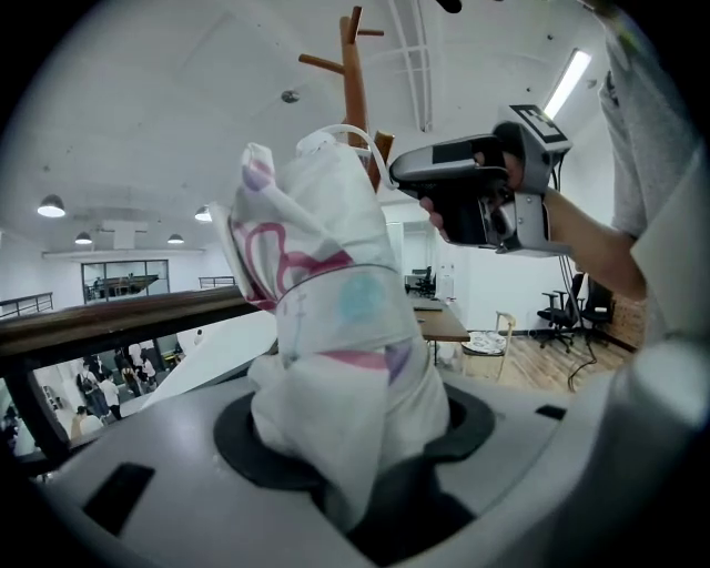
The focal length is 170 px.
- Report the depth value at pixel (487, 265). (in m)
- roughly 2.277m
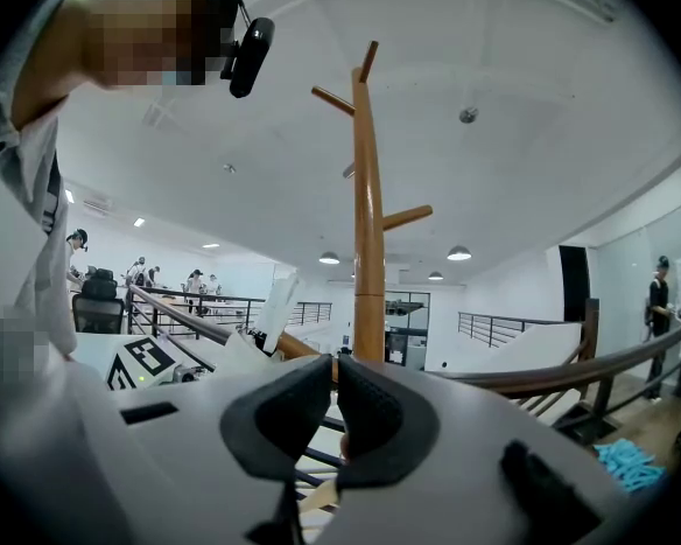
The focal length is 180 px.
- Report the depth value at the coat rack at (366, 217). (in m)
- roughly 0.186m
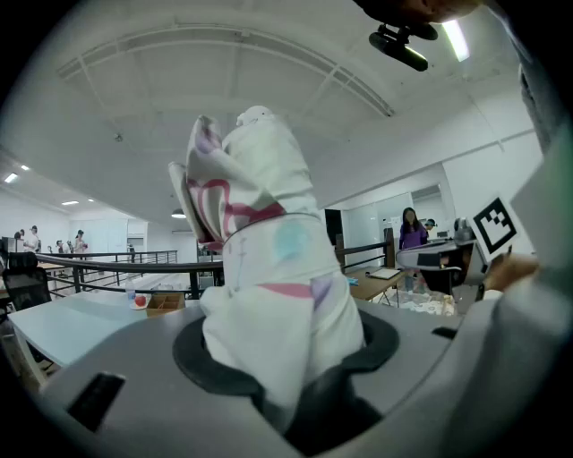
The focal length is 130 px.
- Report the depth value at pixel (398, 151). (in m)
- roughly 2.001m
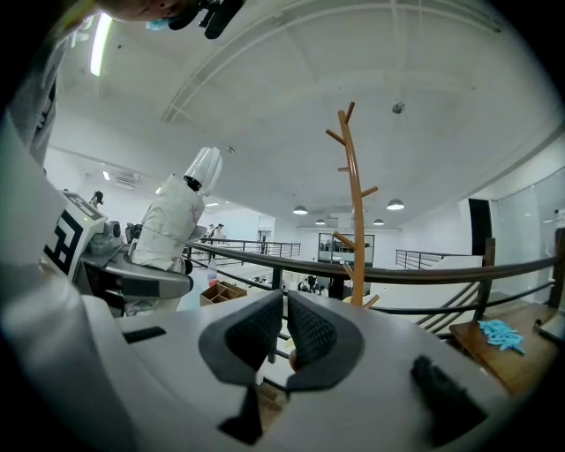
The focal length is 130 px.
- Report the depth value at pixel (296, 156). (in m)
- roughly 3.314m
